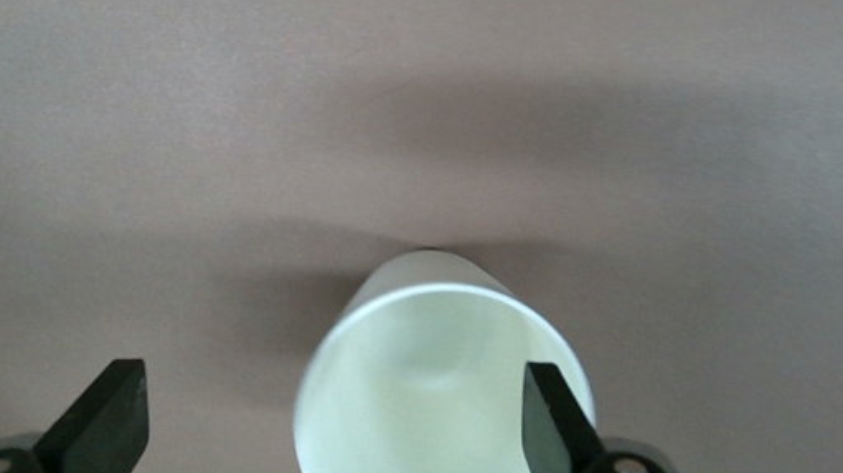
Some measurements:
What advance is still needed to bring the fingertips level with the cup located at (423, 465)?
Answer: Approx. 3.3cm
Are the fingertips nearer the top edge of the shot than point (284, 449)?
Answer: Yes
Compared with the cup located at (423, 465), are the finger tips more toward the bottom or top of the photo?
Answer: Top
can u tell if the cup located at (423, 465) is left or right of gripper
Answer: Right
